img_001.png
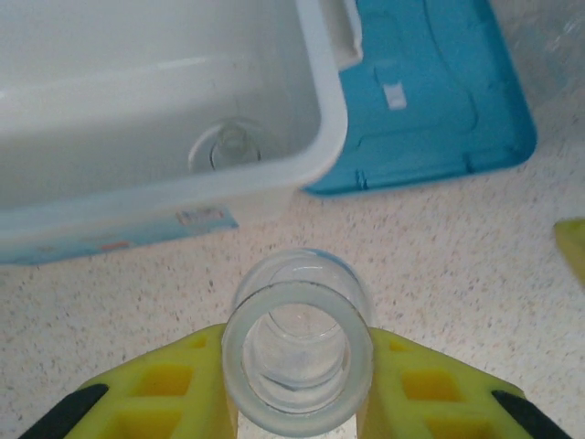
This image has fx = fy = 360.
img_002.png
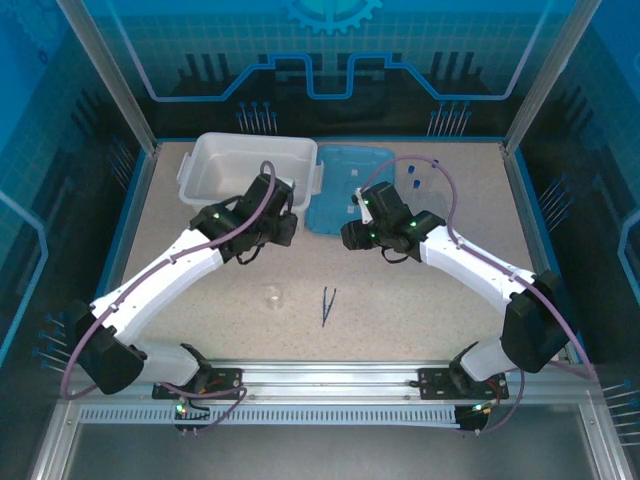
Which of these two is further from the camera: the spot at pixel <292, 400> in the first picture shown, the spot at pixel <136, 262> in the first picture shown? the spot at pixel <136, 262> in the first picture shown
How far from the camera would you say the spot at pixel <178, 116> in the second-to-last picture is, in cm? ~35.1 centimeters
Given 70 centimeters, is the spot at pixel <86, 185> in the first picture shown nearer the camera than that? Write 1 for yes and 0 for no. 1
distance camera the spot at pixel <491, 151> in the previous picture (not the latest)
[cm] ~34.7 centimeters
